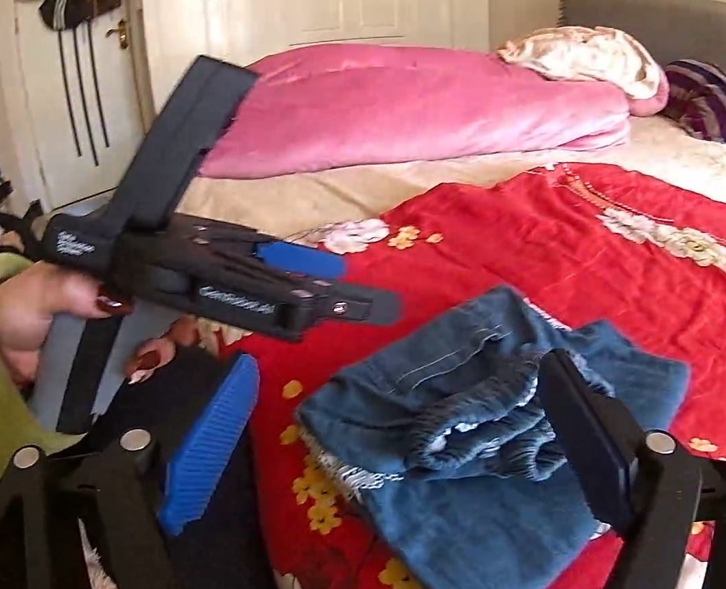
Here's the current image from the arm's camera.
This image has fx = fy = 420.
(1) Find a door. Give the pixel, then the depth in metres.
Solution: (67, 40), 1.78 meters
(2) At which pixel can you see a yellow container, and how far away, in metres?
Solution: Not in frame
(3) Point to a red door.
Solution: Not in view
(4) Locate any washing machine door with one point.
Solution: Washing machine door not visible
(5) At which pixel can you see any sheet, and how far away, in metres?
Solution: (701, 359), 0.27 meters
